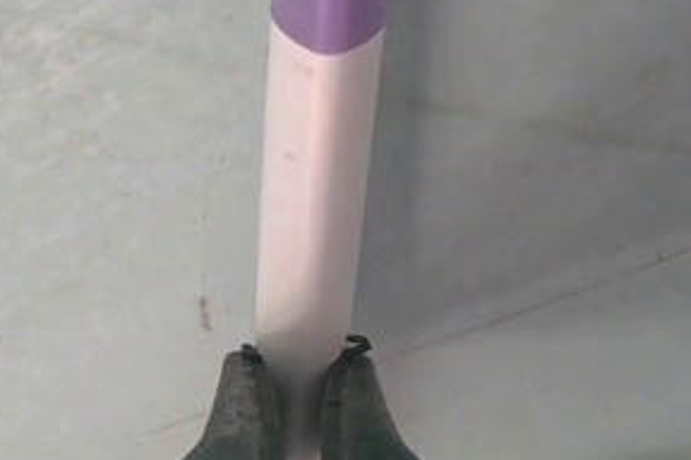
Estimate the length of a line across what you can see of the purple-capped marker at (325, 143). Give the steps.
Physical size ≈ 1.2 cm
Opposite edges: (265, 137), (368, 148)
Size in the image = √((368 − 265)² + (148 − 137)²) = 104 px
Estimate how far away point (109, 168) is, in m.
0.140
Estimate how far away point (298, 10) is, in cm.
11.3
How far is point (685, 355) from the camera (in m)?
0.161
